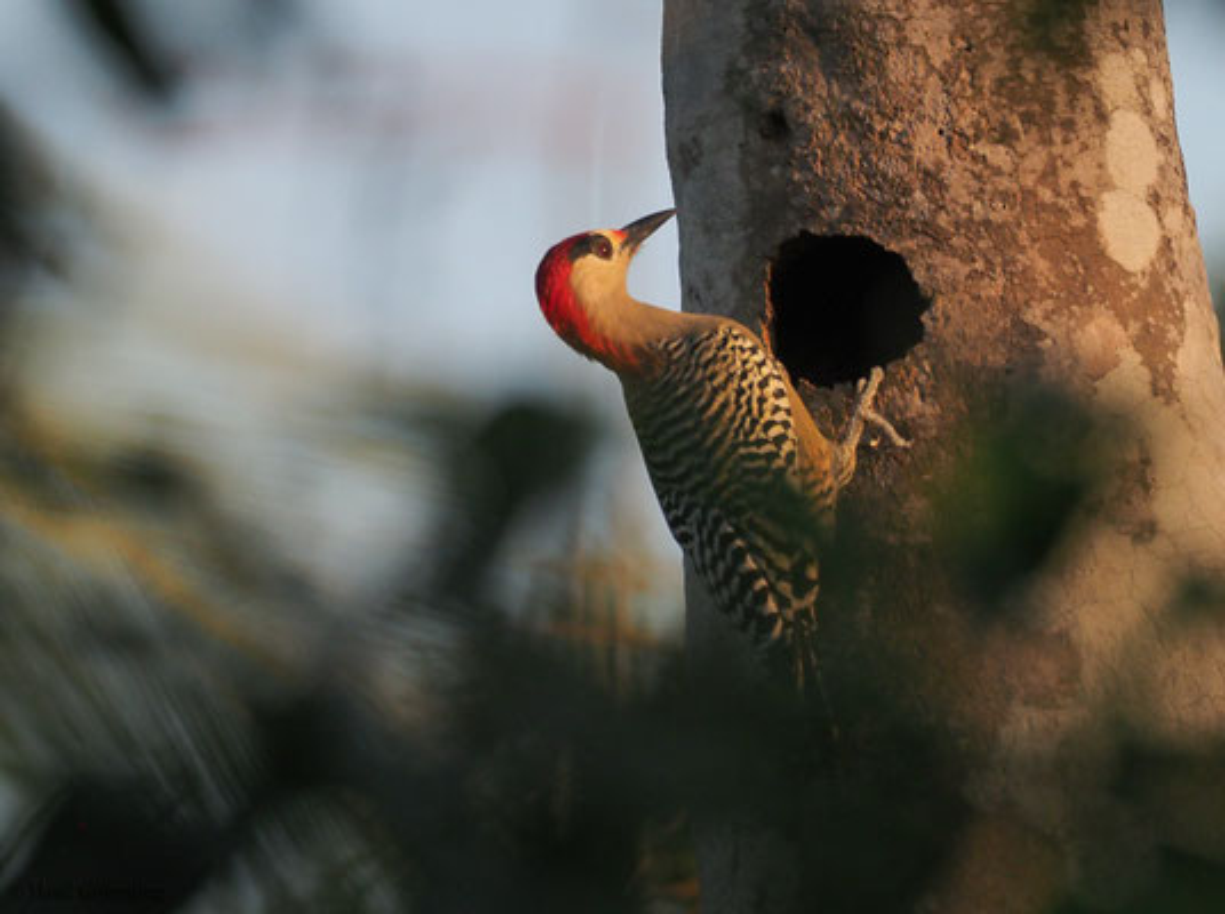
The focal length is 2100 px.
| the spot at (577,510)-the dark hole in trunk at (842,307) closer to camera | the spot at (577,510) |
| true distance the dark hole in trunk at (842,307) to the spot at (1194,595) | 475 millimetres |
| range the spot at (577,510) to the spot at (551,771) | 50 millimetres |
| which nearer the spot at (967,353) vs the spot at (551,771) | the spot at (551,771) |
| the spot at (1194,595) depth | 417 millimetres |
